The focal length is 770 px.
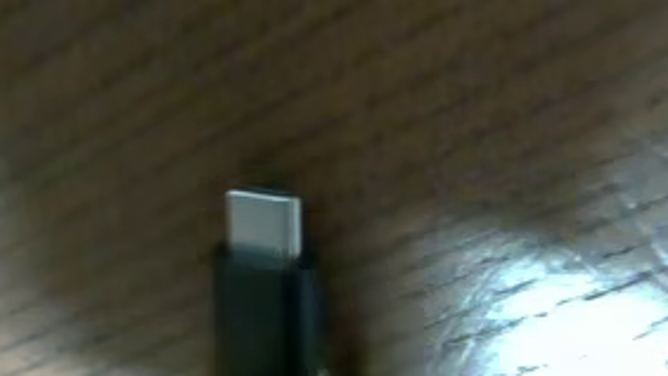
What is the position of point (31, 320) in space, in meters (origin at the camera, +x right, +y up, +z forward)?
(-0.037, -0.016, 0.090)

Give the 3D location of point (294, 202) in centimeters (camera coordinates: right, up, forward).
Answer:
(-0.4, -0.2, 8.0)

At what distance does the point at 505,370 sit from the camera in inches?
3.49

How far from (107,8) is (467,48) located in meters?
0.04

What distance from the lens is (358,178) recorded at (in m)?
0.08

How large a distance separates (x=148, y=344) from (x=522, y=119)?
0.162 ft

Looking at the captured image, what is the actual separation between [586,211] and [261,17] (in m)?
0.04

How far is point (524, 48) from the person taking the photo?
75 millimetres

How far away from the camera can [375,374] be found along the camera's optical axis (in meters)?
0.09

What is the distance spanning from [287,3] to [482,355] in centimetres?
4.4

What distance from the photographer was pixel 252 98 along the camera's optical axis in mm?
78

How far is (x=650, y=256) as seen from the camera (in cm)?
8.2

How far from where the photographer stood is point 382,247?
83 millimetres

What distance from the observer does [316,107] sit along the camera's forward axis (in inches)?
3.06

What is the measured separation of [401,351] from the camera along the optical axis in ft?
0.29

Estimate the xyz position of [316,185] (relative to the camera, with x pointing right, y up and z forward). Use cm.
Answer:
(-0.2, 0.0, 8.1)
